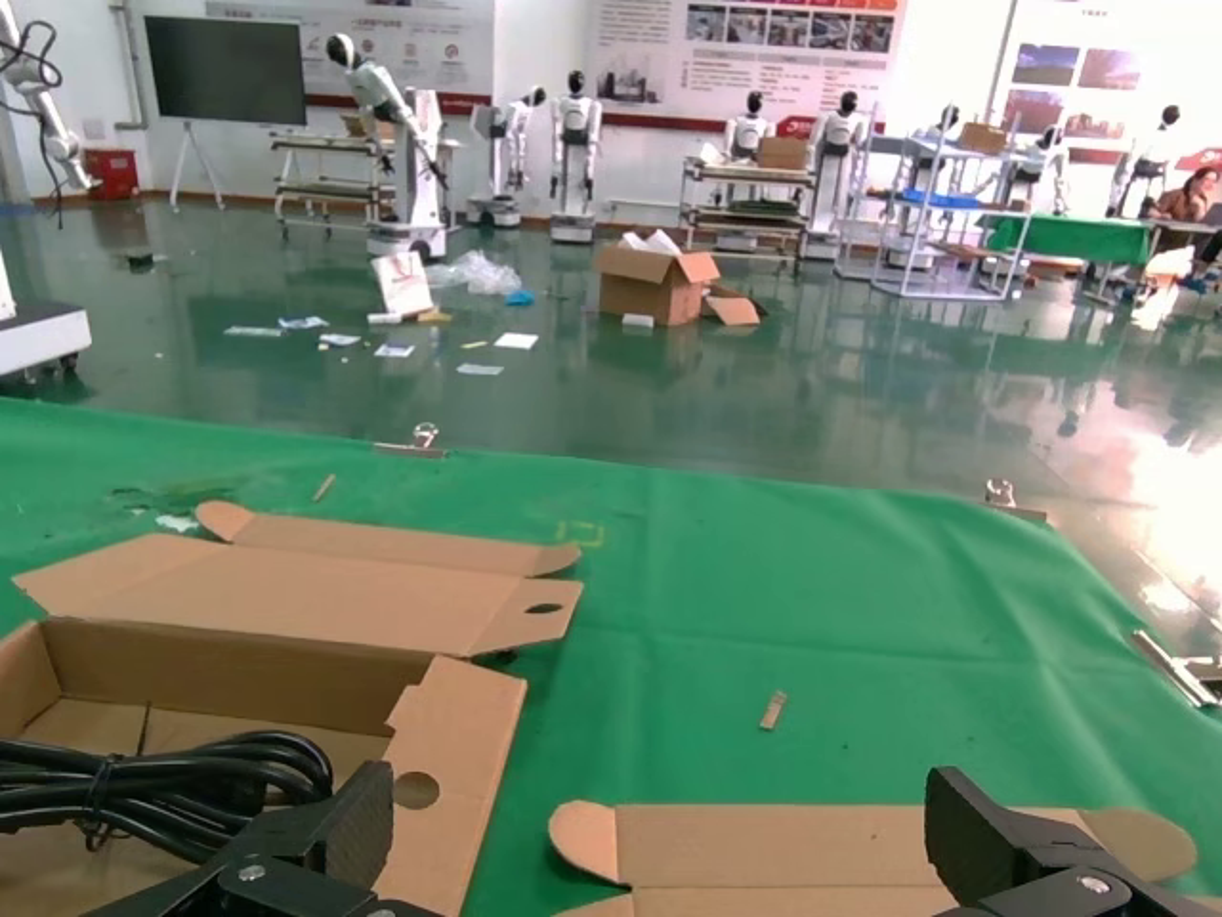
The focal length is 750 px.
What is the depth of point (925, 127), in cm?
531.0
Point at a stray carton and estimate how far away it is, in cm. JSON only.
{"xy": [655, 285], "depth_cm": 405.9}
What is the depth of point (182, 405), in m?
2.762
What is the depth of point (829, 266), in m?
5.745
